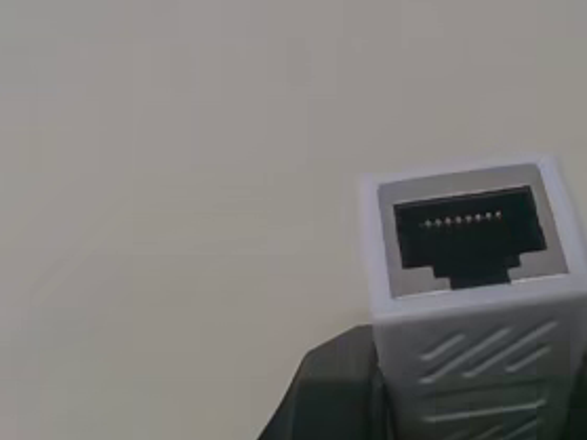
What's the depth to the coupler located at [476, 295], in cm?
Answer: 7.3 cm
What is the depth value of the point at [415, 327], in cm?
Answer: 7.4 cm
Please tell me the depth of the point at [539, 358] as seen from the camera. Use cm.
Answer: 7.7 cm
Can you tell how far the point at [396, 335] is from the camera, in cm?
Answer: 7.5 cm
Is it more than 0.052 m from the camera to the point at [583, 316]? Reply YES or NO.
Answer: YES
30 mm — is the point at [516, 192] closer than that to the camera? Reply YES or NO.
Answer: NO
